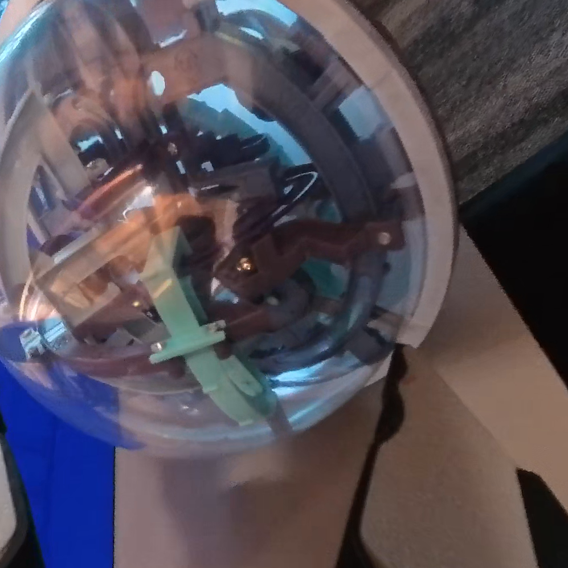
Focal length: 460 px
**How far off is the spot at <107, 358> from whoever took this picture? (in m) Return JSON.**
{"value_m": 0.113}

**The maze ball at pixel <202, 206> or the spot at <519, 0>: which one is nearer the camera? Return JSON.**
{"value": "maze ball at pixel <202, 206>"}

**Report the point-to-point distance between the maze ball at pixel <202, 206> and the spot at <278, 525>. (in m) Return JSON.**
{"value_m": 0.143}

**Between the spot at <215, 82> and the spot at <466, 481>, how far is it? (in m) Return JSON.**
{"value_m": 0.096}

